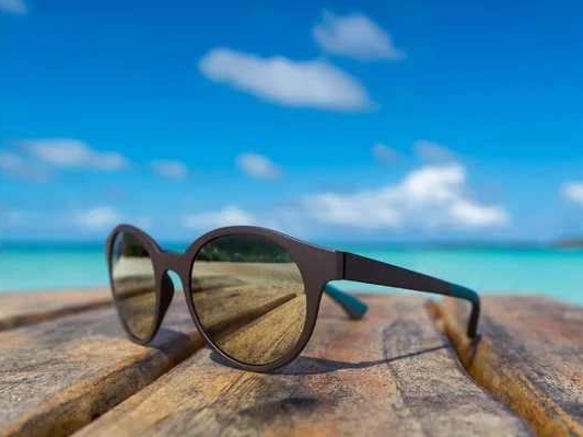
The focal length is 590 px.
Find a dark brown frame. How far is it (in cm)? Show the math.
Position in the image: (312, 280)
Edge pixels: (108, 274), (476, 294)
Size in the image = √((476 − 108)² + (294 − 274)²) = 369 px
Physical size ≈ 15.0 cm
Distance = focal length × physical size / size in the image = 590 × 15.0 / 369 = 24.0 cm
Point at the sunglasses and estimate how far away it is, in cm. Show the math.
Position in the image: (249, 290)
Edge pixels: (112, 284), (479, 300)
Size in the image = √((479 − 112)² + (300 − 284)²) = 367 px
Physical size ≈ 16.1 cm
Distance = focal length × physical size / size in the image = 590 × 16.1 / 367 = 25.9 cm
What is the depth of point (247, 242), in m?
0.257
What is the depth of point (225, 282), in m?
0.267
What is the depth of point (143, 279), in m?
0.314
